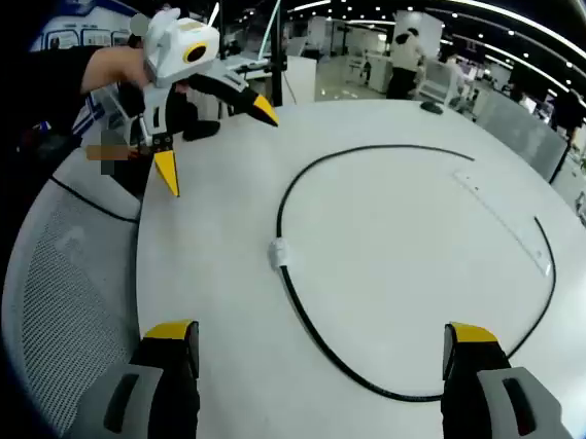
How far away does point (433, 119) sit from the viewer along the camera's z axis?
51.5cm

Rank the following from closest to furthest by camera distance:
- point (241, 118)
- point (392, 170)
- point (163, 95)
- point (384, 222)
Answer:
1. point (163, 95)
2. point (384, 222)
3. point (392, 170)
4. point (241, 118)

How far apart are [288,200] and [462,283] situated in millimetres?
249

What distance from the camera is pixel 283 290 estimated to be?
21.1 centimetres

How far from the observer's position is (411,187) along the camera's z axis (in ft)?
0.987

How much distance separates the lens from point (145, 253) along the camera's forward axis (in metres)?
0.260

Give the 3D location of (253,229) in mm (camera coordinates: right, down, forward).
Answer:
(-49, 13, 273)

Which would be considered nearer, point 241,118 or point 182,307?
point 182,307

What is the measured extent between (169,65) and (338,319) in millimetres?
303

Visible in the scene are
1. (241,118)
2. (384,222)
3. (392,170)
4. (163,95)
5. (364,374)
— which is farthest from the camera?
(241,118)

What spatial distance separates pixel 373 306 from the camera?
18.6 centimetres

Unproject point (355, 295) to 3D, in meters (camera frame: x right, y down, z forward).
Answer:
(0.060, 0.075, 0.198)

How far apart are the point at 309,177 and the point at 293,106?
0.397 metres

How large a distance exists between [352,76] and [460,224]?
4.083 meters

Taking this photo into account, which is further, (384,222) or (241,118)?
(241,118)

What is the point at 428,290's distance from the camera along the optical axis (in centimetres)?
18.7

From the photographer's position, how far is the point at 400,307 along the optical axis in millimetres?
181

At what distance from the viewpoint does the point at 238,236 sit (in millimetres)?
266

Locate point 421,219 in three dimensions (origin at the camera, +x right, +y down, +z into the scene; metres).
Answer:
(0.171, 0.000, 0.255)

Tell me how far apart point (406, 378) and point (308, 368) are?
0.286ft

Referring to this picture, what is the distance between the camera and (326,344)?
167 millimetres

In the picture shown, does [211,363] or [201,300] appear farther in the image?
[201,300]

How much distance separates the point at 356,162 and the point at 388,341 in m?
0.289
